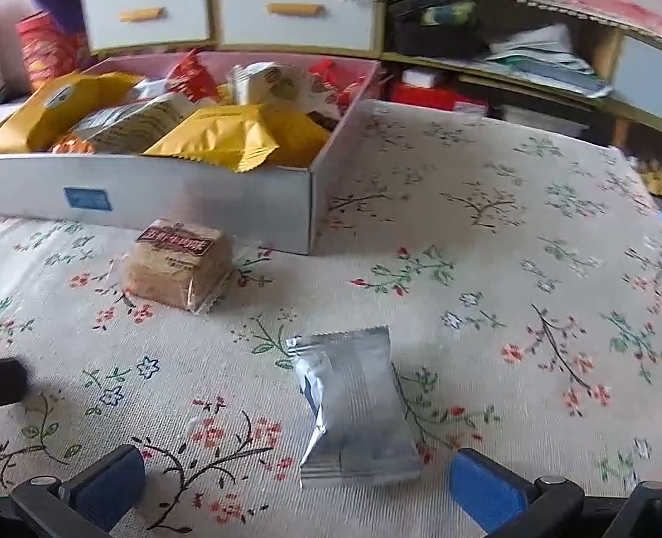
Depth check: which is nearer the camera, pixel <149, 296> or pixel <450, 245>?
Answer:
pixel <149, 296>
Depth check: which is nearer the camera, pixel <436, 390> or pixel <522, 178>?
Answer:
pixel <436, 390>
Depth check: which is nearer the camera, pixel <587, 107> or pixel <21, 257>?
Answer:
pixel <21, 257>
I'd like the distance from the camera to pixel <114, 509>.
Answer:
about 95 millimetres
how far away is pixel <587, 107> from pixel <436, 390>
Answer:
about 1055 millimetres
